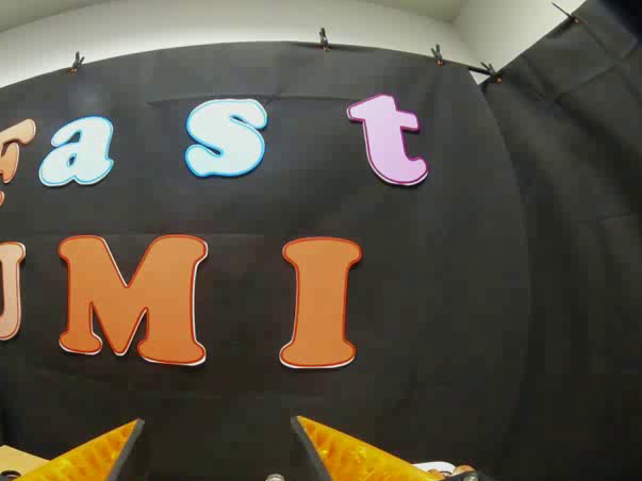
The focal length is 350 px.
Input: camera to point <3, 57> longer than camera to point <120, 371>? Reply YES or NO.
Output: YES
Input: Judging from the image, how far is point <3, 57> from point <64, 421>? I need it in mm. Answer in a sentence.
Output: The segment joining point <3, 57> and point <64, 421> has a length of 1628 millimetres.
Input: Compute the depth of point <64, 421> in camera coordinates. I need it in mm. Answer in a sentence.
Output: In this image, the depth of point <64, 421> is roughly 527 millimetres.
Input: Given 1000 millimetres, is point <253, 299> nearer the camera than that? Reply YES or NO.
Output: YES
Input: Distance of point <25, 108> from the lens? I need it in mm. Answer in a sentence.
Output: The camera's distance to point <25, 108> comes out to 642 millimetres.
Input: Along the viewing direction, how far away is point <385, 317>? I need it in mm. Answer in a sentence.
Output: Point <385, 317> appears at a camera distance of 696 millimetres.
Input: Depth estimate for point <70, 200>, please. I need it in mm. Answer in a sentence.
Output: The z-distance from the camera to point <70, 200> is 628 millimetres.
